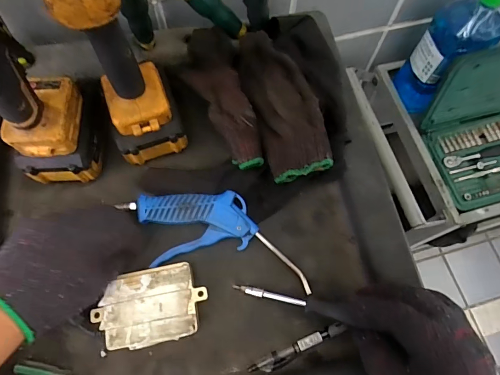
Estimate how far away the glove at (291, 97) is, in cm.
40.6
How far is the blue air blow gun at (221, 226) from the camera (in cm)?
39.1
